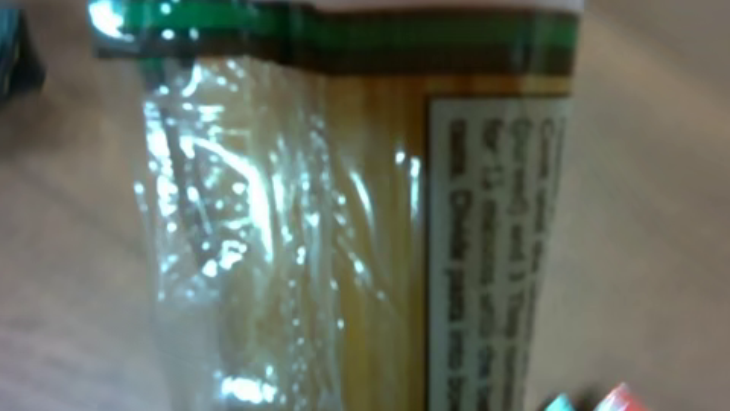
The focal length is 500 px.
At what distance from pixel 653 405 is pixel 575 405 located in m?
0.07

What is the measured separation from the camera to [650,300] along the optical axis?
445mm

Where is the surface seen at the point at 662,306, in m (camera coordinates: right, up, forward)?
(0.274, -0.093, 0.445)

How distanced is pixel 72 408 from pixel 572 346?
1.344 feet

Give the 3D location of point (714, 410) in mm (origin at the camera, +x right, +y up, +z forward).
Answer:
(311, -182, 431)

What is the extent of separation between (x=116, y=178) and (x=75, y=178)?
33mm

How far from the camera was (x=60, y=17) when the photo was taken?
449 mm

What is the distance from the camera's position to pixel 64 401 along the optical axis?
391mm

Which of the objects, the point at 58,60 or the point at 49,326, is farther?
the point at 58,60

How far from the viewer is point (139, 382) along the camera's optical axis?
15.67 inches

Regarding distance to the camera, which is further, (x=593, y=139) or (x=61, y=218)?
(x=593, y=139)

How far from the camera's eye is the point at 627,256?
0.45 metres

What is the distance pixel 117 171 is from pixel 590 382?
447mm

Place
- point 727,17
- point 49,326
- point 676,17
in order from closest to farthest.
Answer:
1. point 49,326
2. point 727,17
3. point 676,17

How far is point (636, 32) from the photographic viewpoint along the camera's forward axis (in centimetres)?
49.8

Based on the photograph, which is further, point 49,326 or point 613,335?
point 613,335

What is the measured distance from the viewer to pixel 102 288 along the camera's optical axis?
1.341 ft

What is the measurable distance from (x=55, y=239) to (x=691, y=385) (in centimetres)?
56.2

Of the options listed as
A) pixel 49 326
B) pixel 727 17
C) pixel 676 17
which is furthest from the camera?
pixel 676 17

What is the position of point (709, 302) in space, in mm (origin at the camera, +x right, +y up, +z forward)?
(323, -91, 450)

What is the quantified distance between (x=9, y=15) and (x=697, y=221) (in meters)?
0.58

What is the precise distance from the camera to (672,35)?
47.7cm

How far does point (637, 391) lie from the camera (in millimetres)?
428
